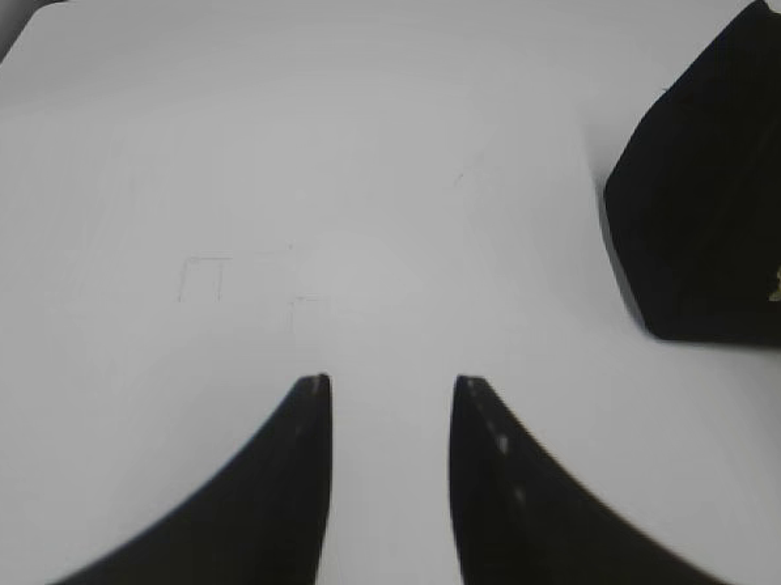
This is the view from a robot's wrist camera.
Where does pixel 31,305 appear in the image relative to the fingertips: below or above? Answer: above
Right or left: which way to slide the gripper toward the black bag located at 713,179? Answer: right
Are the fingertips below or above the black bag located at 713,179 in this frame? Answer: below
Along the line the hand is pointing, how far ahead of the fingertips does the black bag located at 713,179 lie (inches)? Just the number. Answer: 8.7
